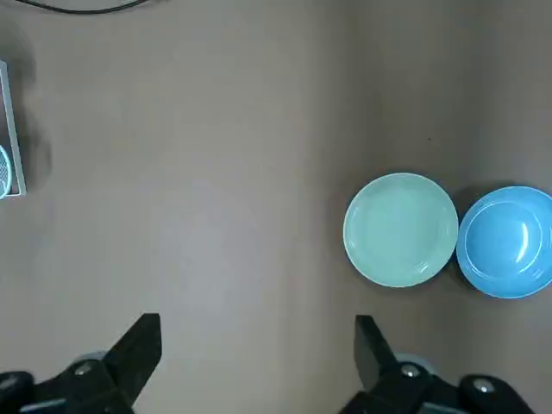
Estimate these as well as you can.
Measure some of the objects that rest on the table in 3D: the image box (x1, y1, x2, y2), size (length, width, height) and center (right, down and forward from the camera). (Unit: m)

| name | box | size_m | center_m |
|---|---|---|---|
| mint green plate | [343, 173, 458, 287] | [0.197, 0.192, 0.024] | [0.217, 0.041, 0.591] |

